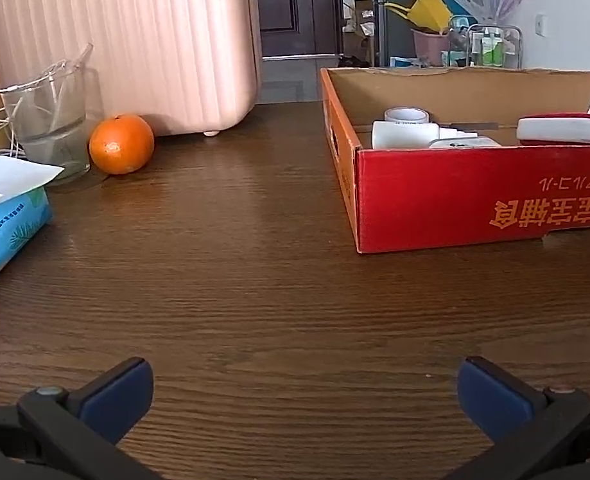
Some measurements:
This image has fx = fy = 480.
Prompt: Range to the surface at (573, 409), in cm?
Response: 8.1 cm

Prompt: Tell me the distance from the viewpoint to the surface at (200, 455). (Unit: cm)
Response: 18.6 cm

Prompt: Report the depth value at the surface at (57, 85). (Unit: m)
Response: 0.422 m

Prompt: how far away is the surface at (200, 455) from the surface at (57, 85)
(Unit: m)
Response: 0.394 m

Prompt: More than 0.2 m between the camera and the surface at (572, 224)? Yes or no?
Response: Yes

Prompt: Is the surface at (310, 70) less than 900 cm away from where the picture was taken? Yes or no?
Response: Yes

